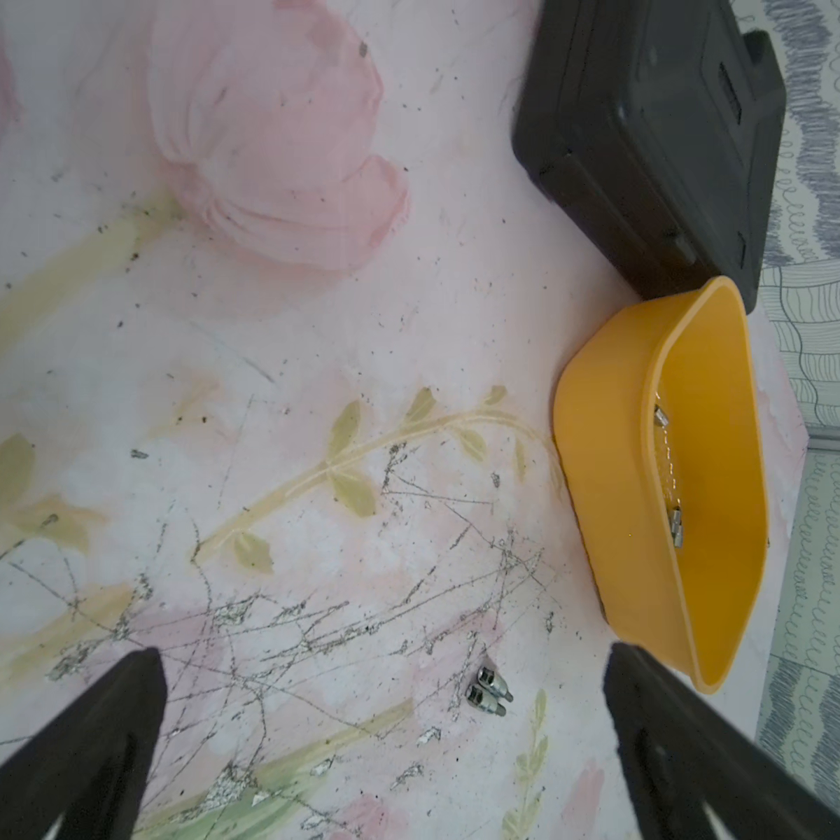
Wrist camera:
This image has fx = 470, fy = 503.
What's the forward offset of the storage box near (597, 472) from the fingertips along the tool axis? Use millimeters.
169 mm

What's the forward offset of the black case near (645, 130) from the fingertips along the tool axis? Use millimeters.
197 mm

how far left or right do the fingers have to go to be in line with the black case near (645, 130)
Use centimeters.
12.5 cm right

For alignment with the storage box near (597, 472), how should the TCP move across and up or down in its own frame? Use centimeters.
12.5 cm right, then 6.8 cm down

